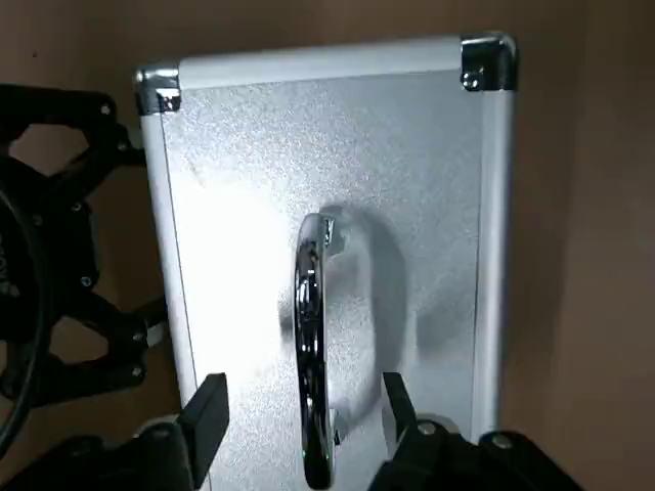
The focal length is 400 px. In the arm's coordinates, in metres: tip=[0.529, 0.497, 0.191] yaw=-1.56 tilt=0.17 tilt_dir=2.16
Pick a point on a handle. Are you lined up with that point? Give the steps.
Handle: pixel (312, 296)
Going straight down, the gripper lands at: (307, 385)
Error right in the picture ≈ 0.004 m
Error up in the picture ≈ 0.040 m
Picture right, in the arm's axes = (cos(yaw), sin(yaw)) = (cos(-1.56), sin(-1.56)) = (0.011, -1.000)
Picture up, in the arm's axes = (-sin(yaw), cos(yaw)) = (1.000, 0.011)
Move = error right × picture right + error up × picture up = 0.004 × (0.011, -1.000) + 0.040 × (1.000, 0.011) = (0.040, -0.004) m
Target = tip + move = (0.529, 0.497) + (0.040, -0.004) = (0.569, 0.493) m
Distance to move = √(0.040² + (-0.004)²) = 0.040 m
Lined up (within 0.02 m)? 0.040 ≥ 0.02, so no
